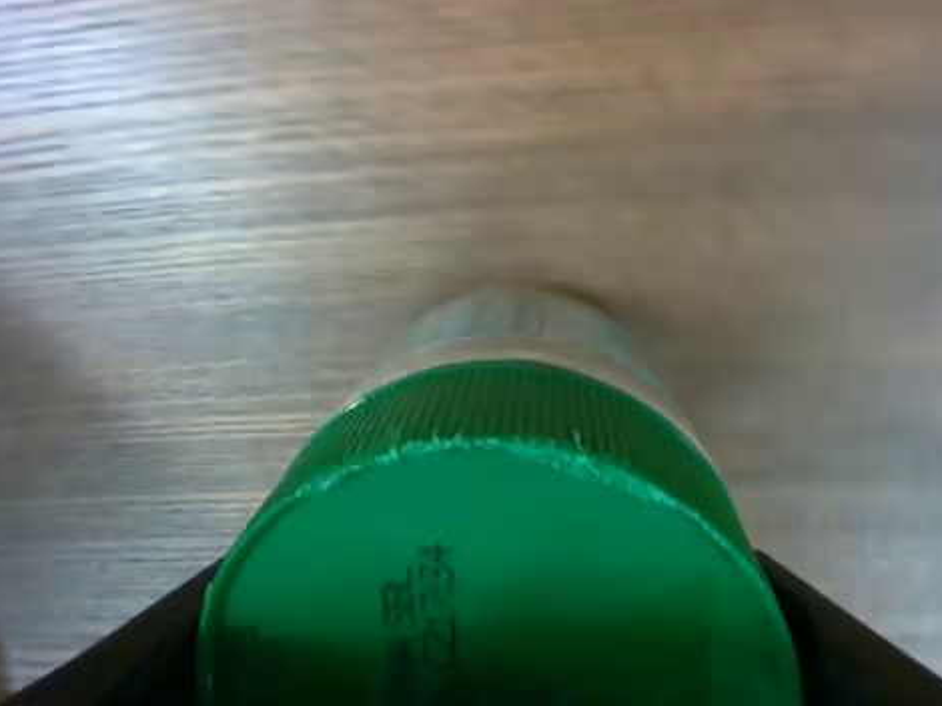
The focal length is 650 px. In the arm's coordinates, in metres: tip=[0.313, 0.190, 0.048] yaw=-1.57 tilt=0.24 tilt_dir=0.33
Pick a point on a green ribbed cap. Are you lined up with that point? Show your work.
Green ribbed cap: at (494, 536)
Spot straight below the gripper: (495, 582)
Error right in the image ≈ 0.002 m
Error up in the image ≈ 0.021 m
Image right, in the arm's axes = (cos(yaw), sin(yaw)) = (cos(-1.57), sin(-1.57)) = (0.001, -1.000)
Image up, in the arm's axes = (-sin(yaw), cos(yaw)) = (1.000, 0.001)
Move = error right × image right + error up × image up = 0.002 × (0.001, -1.000) + 0.021 × (1.000, 0.001) = (0.021, -0.002) m
Goal = tip + move = (0.313, 0.190) + (0.021, -0.002) = (0.334, 0.188) m
Length of the move = √(0.021² + (-0.002)²) = 0.021 m
Lined up (within 0.02 m)? 0.021 ≥ 0.02, so no
